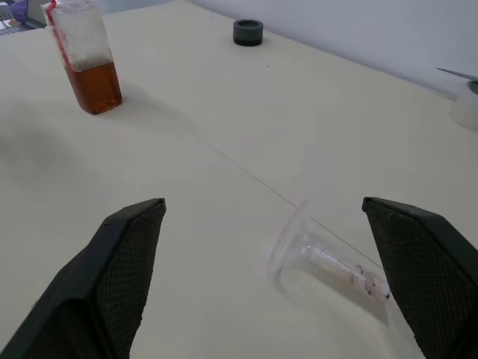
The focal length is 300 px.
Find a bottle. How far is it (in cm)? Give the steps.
Pixel: (75, 22)
Opposite edges: (63, 61), (108, 46)
Size in the image = √((108 - 63)² + (61 - 46)²) = 47 px
Real size ≈ 6.0 cm
Distance from the camera = focal length × real size / size in the image = 300 × 6.0 / 47 = 38.3 cm
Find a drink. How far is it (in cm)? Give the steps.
Pixel: (95, 85)
Opposite edges: (90, 68), (100, 112)
Size in the image = √((100 - 90)² + (112 - 68)²) = 45 px
Real size ≈ 6.2 cm
Distance from the camera = focal length × real size / size in the image = 300 × 6.2 / 45 = 41.3 cm
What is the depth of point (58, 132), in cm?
39.5
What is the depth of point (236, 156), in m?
0.375
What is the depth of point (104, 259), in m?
0.062
